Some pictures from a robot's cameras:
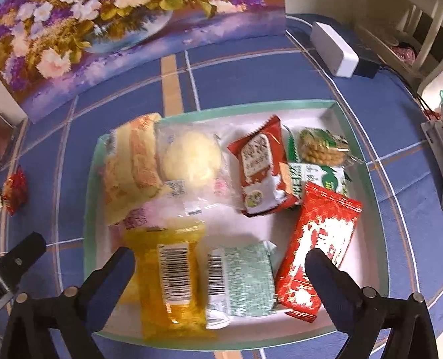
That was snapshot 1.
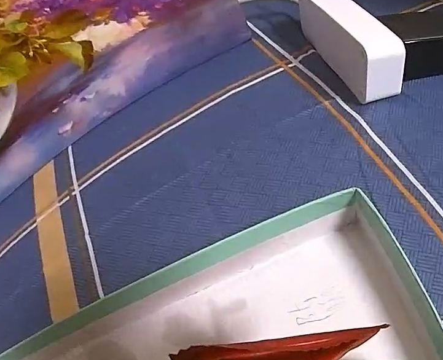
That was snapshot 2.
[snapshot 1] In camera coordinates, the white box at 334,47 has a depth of 227 millimeters.
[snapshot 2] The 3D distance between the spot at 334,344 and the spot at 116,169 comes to 236 millimeters.
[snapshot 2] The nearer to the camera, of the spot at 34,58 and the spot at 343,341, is the spot at 343,341.
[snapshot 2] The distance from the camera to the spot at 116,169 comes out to 294 millimeters.
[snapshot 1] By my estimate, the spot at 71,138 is 274 millimeters from the camera.
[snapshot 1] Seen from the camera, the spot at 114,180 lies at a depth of 144 millimeters.
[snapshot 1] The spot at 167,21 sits 258 millimeters from the camera.
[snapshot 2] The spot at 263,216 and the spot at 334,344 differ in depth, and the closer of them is the spot at 334,344.
